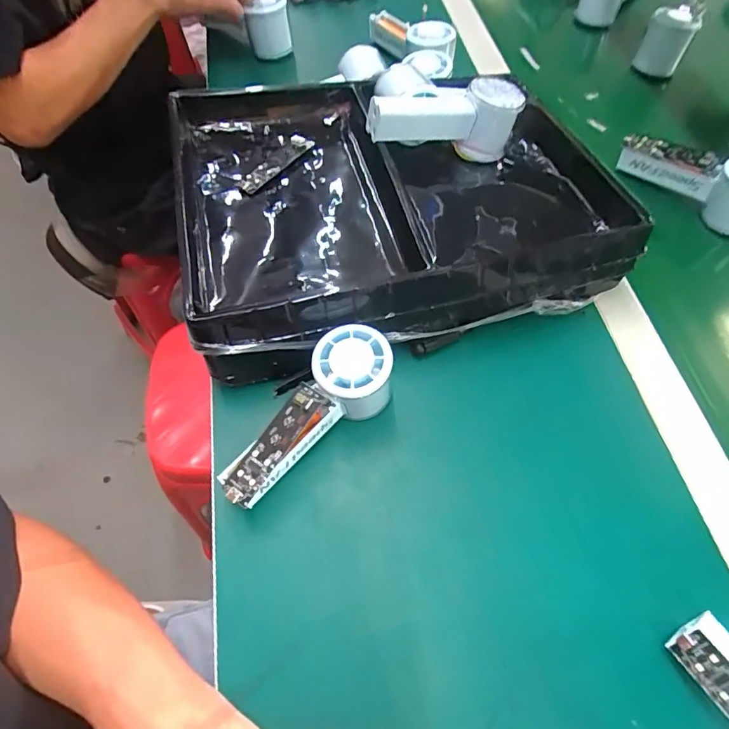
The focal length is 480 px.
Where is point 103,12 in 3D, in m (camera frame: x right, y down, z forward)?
(-0.327, -0.441, 0.606)

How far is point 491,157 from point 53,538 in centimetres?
50.3

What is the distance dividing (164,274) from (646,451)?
2.658ft

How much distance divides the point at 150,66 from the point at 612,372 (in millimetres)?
680

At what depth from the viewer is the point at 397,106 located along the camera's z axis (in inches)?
17.43

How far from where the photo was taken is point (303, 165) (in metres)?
0.475

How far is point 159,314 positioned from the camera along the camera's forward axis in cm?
94.9

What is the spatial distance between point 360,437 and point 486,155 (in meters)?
0.316

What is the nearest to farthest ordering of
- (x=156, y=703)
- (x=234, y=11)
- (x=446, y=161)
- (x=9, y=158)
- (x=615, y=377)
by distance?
(x=156, y=703) → (x=615, y=377) → (x=446, y=161) → (x=234, y=11) → (x=9, y=158)

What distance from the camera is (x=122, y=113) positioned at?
737mm

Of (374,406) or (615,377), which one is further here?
(615,377)

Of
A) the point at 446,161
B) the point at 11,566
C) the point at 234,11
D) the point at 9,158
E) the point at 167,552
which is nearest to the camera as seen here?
the point at 11,566

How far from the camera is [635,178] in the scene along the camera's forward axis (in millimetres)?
544

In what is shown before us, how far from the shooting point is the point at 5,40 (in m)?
0.520

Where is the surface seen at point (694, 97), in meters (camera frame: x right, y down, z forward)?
(0.439, -0.355, 0.644)

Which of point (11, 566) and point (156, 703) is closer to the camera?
point (156, 703)

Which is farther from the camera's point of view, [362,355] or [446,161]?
[446,161]

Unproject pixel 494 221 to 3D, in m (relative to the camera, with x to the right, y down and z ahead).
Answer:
(0.117, -0.129, 0.436)

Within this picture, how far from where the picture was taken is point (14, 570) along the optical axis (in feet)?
1.007

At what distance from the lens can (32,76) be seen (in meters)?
0.571

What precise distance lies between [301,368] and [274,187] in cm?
18.5

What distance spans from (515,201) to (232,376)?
29.5cm

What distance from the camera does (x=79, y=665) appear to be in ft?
0.917
